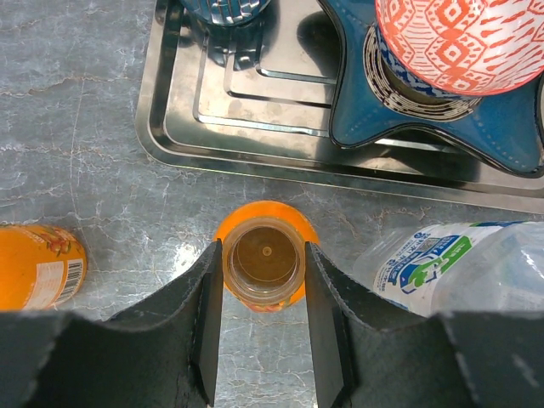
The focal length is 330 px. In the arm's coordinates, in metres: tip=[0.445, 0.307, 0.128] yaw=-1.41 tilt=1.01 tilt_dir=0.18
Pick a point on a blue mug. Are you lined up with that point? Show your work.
Blue mug: at (216, 12)
Spot straight below the gripper: (267, 251)
Gap right in the image ≈ -0.040 m
Gap up in the image ≈ 0.179 m
Image right, in the arm's axes = (cos(yaw), sin(yaw)) = (cos(-1.41), sin(-1.41)) = (0.160, -0.987)
Image up, in the arm's axes = (-sin(yaw), cos(yaw)) = (0.987, 0.160)
Move = gap right × image right + gap up × image up = -0.040 × (0.160, -0.987) + 0.179 × (0.987, 0.160) = (0.170, 0.068) m
New position = tip + move = (0.445, 0.307) + (0.170, 0.068) = (0.615, 0.375) m
Distance to move = √(0.170² + 0.068²) = 0.183 m
Lined up (within 0.02 m)? 0.183 ≥ 0.02, so no
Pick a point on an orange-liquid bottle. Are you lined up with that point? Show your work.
Orange-liquid bottle: at (42, 258)
Spot straight below the gripper: (267, 251)
Gap right in the image ≈ -0.142 m
Gap up in the image ≈ -0.004 m
Image right, in the arm's axes = (cos(yaw), sin(yaw)) = (cos(-1.41), sin(-1.41)) = (0.160, -0.987)
Image up, in the arm's axes = (-sin(yaw), cos(yaw)) = (0.987, 0.160)
Move = gap right × image right + gap up × image up = -0.142 × (0.160, -0.987) + (-0.004) × (0.987, 0.160) = (-0.027, 0.140) m
New position = tip + move = (0.445, 0.307) + (-0.027, 0.140) = (0.418, 0.447) m
Distance to move = √((-0.027)² + 0.140²) = 0.143 m
Lined up (within 0.02 m)? 0.143 ≥ 0.02, so no
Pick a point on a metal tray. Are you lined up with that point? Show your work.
Metal tray: at (235, 99)
Spot straight below the gripper: (267, 251)
Gap right in the image ≈ -0.029 m
Gap up in the image ≈ 0.121 m
Image right, in the arm's axes = (cos(yaw), sin(yaw)) = (cos(-1.41), sin(-1.41)) = (0.160, -0.987)
Image up, in the arm's axes = (-sin(yaw), cos(yaw)) = (0.987, 0.160)
Move = gap right × image right + gap up × image up = -0.029 × (0.160, -0.987) + 0.121 × (0.987, 0.160) = (0.115, 0.048) m
New position = tip + move = (0.445, 0.307) + (0.115, 0.048) = (0.560, 0.355) m
Distance to move = √(0.115² + 0.048²) = 0.125 m
Lined up (within 0.02 m)? 0.125 ≥ 0.02, so no
